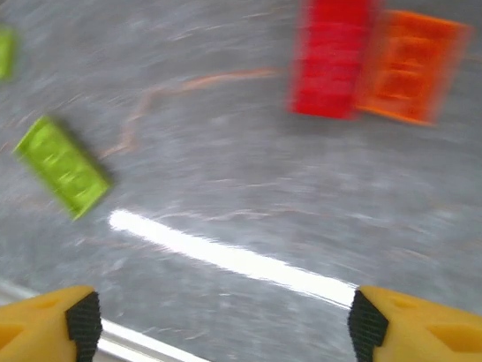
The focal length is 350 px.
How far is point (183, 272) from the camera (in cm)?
22.7
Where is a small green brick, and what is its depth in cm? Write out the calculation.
Pixel: (46, 147)
Endpoints: (29, 130), (94, 203)
Size in the image = √((94 − 29)² + (203 − 130)²) = 98 px
Real size ≈ 6.5 cm
Depth = focal length × real size ÷ size in the image = 350 × 6.5 ÷ 98 = 23.2 cm
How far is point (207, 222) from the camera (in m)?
0.219
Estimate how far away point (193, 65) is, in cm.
20.8
